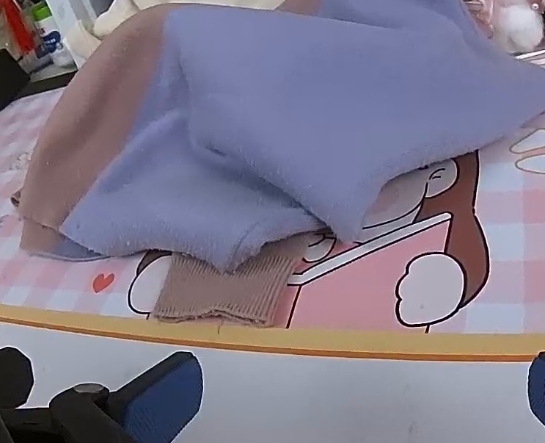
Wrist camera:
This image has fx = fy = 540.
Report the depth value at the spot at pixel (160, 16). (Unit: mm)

354 millimeters

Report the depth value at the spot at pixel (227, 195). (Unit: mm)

336 millimeters

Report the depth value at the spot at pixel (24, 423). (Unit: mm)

83 millimeters

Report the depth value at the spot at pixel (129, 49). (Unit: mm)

377 millimeters

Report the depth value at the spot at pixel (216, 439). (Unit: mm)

230 millimeters

